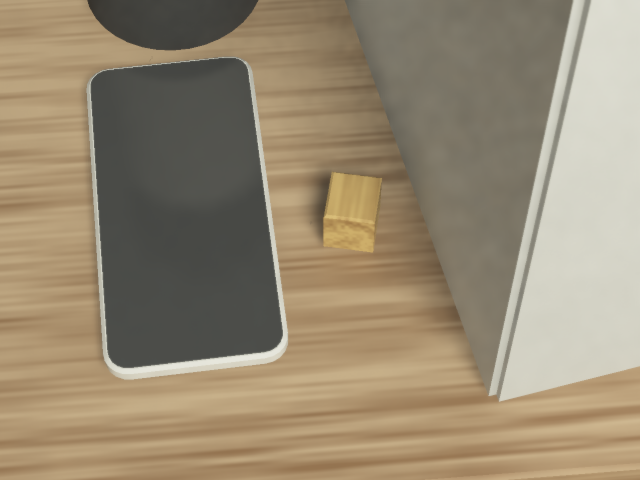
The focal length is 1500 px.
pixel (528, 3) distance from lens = 450 mm
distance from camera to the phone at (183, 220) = 660 mm
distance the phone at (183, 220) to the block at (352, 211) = 76 mm
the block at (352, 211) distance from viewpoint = 641 mm
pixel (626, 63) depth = 437 mm
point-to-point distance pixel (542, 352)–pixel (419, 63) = 126 mm
